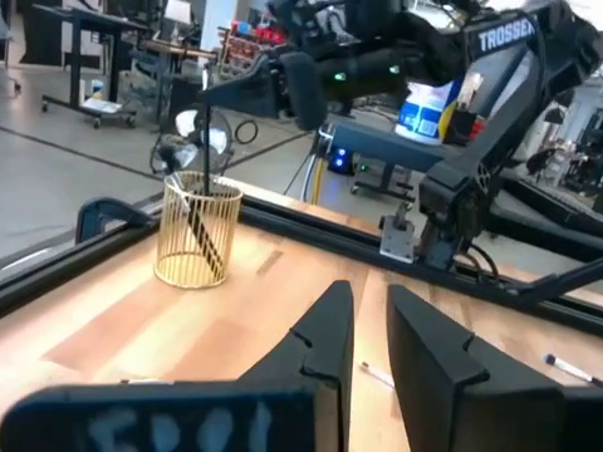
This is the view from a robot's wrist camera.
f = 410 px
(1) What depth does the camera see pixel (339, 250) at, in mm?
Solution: The depth is 581 mm.
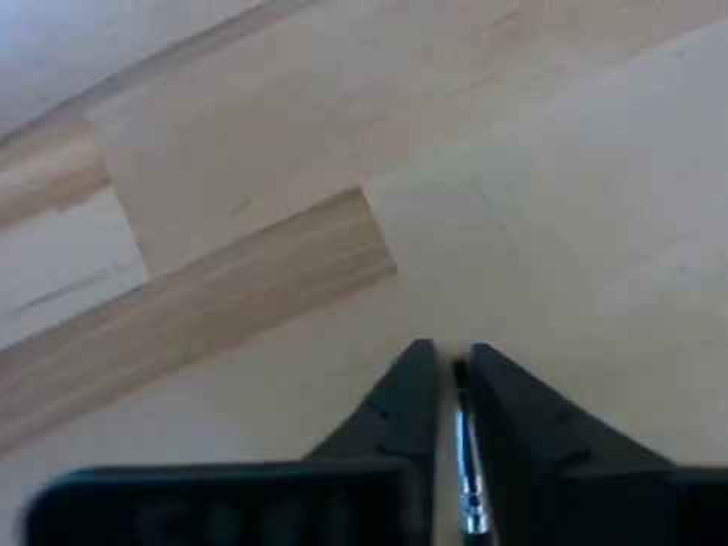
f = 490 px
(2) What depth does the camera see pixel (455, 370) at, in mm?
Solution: The depth is 100 mm.
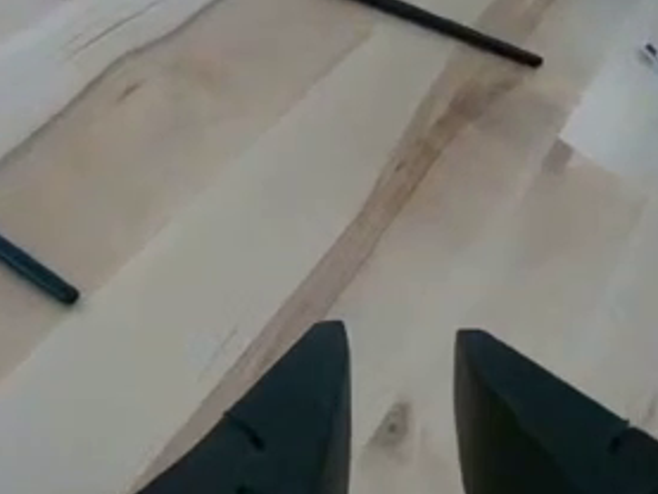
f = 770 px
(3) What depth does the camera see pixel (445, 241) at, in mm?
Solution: The depth is 265 mm.
